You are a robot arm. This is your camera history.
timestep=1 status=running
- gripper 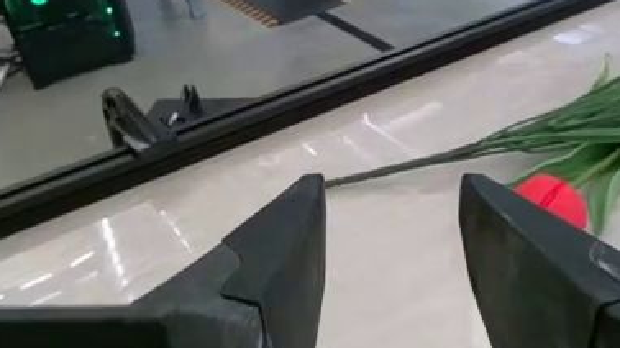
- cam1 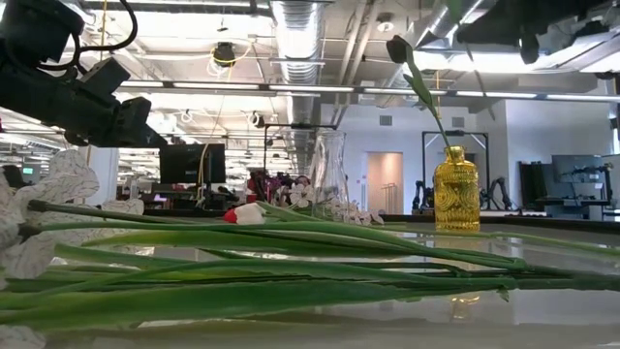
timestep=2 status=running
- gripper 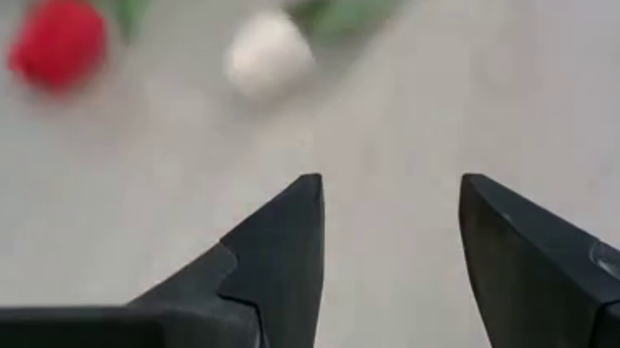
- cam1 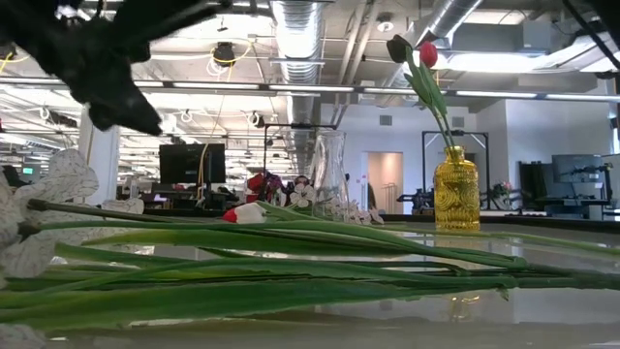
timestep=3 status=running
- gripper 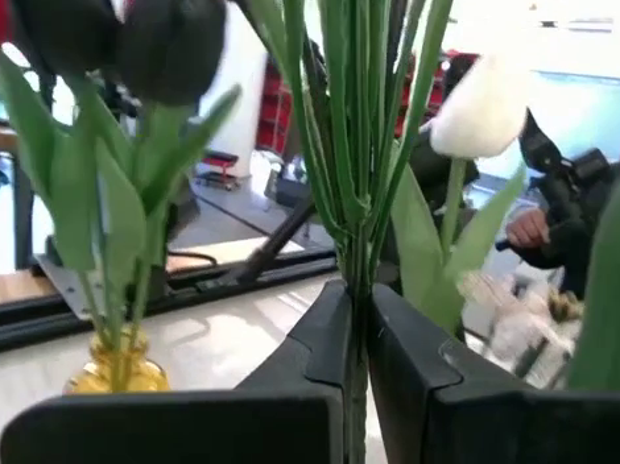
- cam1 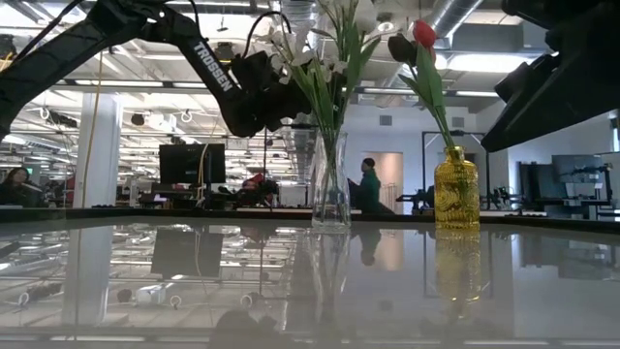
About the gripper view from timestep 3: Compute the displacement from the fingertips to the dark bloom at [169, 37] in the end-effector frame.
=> 66 mm left, 69 mm up, 75 mm forward
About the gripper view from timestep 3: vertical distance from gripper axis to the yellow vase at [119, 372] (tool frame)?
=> 111 mm down
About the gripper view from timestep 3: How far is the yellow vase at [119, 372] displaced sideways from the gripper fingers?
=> 130 mm left
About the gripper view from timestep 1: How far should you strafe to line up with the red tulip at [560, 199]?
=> 90 mm right
